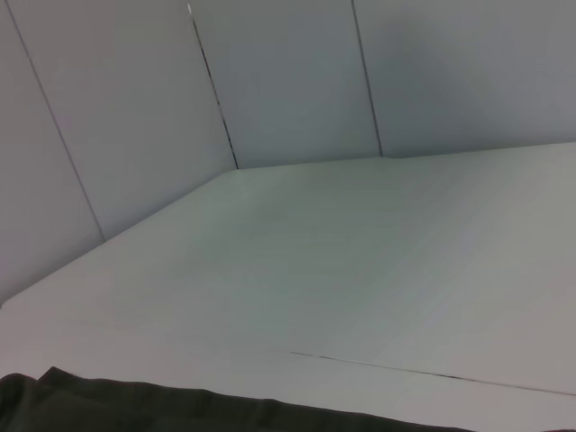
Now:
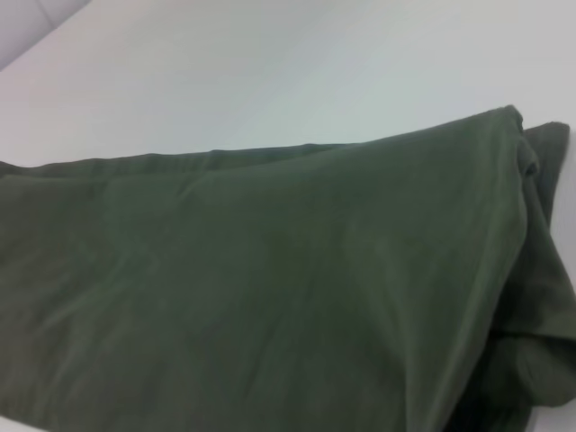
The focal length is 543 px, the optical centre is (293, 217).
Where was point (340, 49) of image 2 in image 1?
[394, 339]
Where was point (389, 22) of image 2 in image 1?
[446, 318]
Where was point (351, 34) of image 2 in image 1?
[405, 323]
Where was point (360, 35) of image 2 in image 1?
[415, 327]
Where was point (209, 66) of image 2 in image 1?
[252, 326]
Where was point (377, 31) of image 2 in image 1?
[434, 326]
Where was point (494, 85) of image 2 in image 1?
out of view
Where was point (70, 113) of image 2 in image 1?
[99, 354]
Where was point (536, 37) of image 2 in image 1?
out of view
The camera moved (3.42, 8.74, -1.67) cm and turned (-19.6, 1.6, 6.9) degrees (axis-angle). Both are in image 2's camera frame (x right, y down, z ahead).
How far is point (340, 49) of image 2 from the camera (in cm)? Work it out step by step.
Same point in image 1: (394, 339)
Lens distortion: small
With the camera's turn undone = (394, 339) rotated by (19.6, -1.6, -6.9) degrees = (380, 139)
Disparity in y = 139 - 49 = 90 px
Pixels from centre = 139 - 217 = -78 px
Depth = (focal length * move down - pixels from centre * move ahead) / disparity = (543 * 8.74 - (-78) * (-1.67)) / 90 = (4745.82 - 130.26) / 90 = 4615.56 / 90 = 51.3 cm
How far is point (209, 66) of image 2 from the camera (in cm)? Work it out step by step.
Same point in image 1: (252, 326)
Lens distortion: small
With the camera's turn undone = (252, 326) rotated by (19.6, -1.6, -6.9) degrees = (239, 144)
Disparity in y = 144 - 66 = 78 px
Pixels from centre = 144 - 217 = -73 px
Depth = (focal length * move down - pixels from centre * move ahead) / disparity = (543 * 8.74 - (-73) * (-1.67)) / 78 = (4745.82 - 121.91) / 78 = 4623.91 / 78 = 59.3 cm
